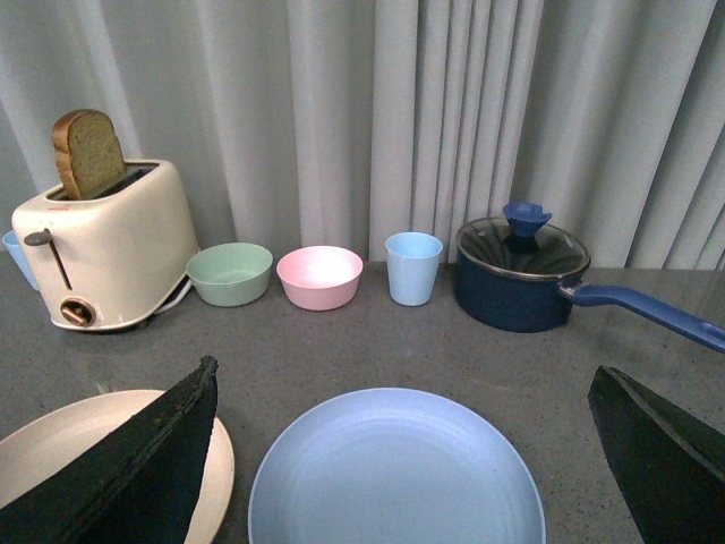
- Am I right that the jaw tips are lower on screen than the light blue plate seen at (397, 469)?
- No.
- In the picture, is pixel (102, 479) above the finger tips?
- No.
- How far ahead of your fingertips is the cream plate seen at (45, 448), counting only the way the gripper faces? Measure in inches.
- Approximately 7 in.
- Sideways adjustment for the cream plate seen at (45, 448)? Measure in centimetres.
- Left 29 cm.
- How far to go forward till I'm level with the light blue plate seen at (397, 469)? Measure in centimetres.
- Approximately 18 cm.
